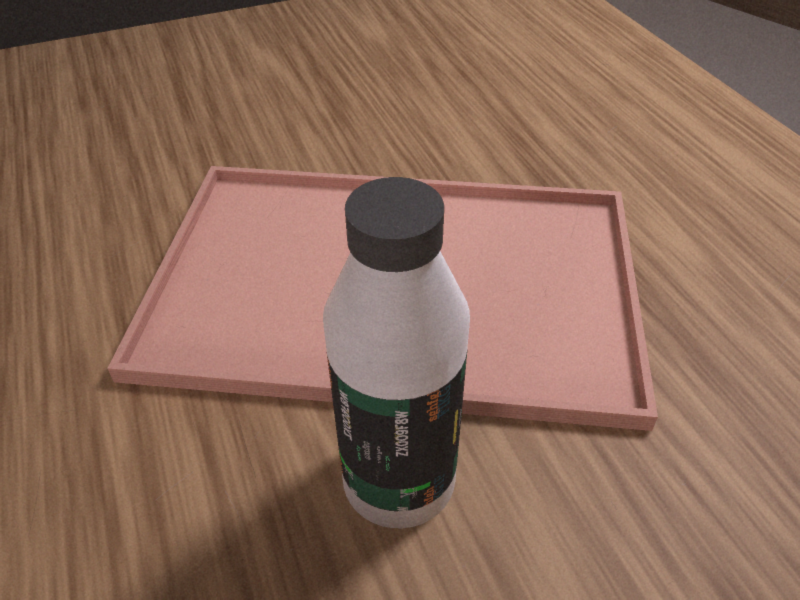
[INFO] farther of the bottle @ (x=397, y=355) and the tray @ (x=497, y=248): the tray
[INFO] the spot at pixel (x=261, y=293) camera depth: 40.4 centimeters
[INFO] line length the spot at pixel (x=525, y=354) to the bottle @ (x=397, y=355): 15.7 centimeters
